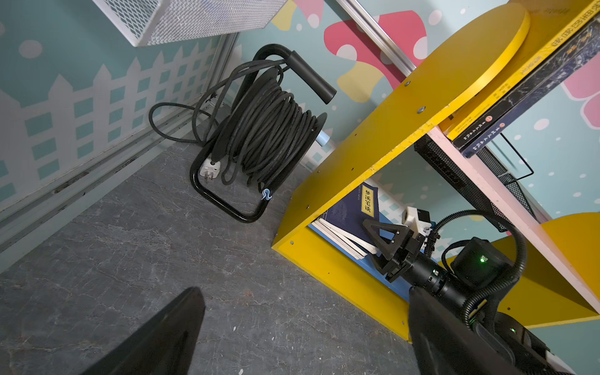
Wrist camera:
Can you confirm the yellow label near (367,193) lies to the right of the end effector?

yes

Distance from the jaw tips to the yellow label near (367,193) along the approach axis? No need to be exact.

37 cm

